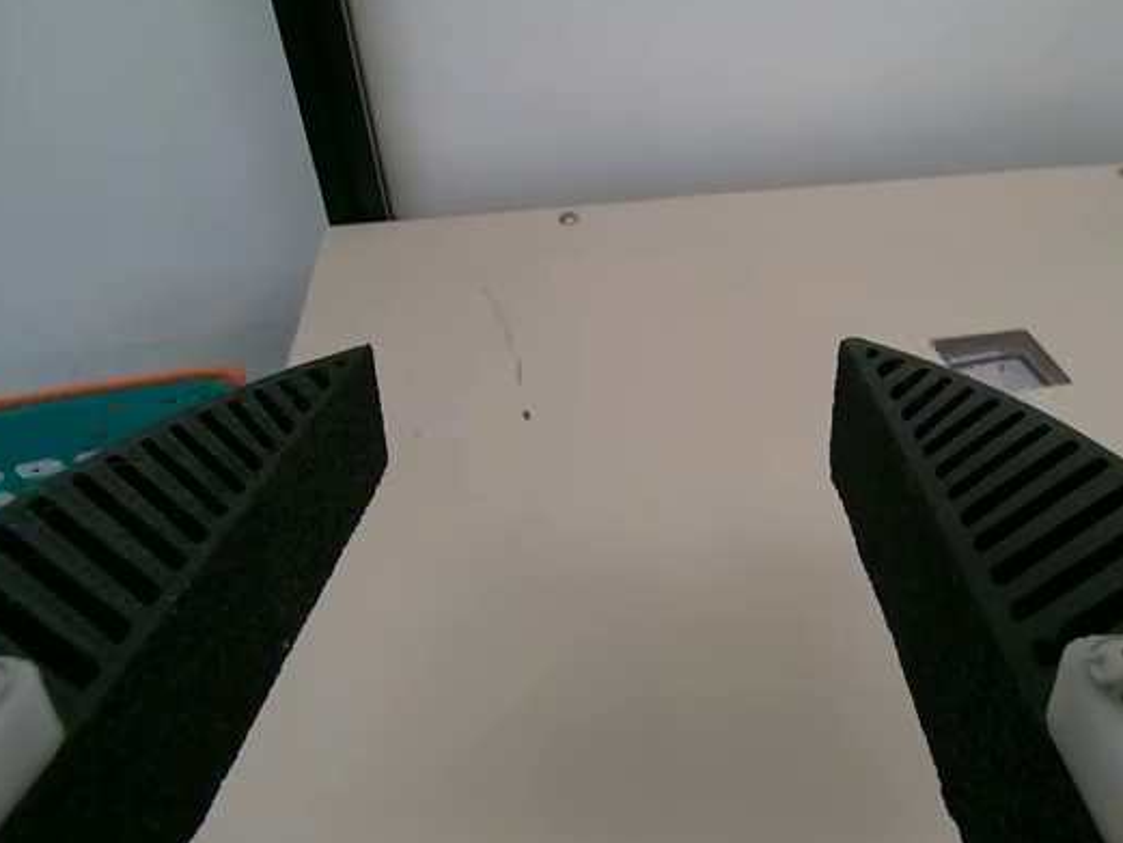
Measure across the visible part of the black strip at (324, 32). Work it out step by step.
True size ≈ 4.1 cm
Edges: (284, 42), (349, 26)
Size in the image = √((349 - 284)² + (42 - 26)²) = 67 px
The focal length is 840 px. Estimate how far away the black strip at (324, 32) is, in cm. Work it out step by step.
Depth = focal length × true size / size in the image = 840 × 4.1 / 67 = 51.4 cm
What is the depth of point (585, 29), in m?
0.59
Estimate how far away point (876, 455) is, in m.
0.11
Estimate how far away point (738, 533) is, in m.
0.37
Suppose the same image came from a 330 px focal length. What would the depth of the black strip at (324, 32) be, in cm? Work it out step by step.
Depth = focal length × true size / size in the image = 330 × 4.1 / 67 = 20.2 cm
